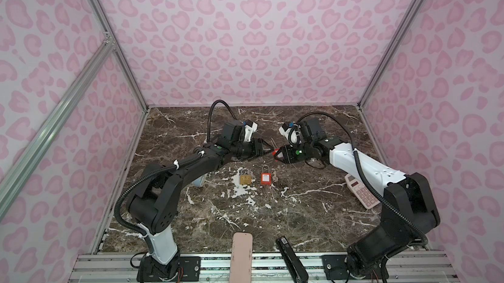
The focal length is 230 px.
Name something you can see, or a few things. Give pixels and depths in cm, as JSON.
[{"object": "brass padlock", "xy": [245, 178], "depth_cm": 94.6}, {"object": "red padlock", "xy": [266, 177], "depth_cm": 94.1}, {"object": "blue grey stapler", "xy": [197, 183], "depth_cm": 92.1}, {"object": "black stapler", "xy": [299, 271], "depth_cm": 69.9}, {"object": "pink rectangular case", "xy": [241, 266], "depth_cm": 73.1}, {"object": "aluminium front rail", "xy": [412, 270], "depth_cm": 74.6}]
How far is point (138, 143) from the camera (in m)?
1.093
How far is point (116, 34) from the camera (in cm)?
94.9
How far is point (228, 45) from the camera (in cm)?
100.8
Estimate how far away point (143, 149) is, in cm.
106.4
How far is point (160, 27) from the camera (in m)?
0.939
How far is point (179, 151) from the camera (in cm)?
105.0
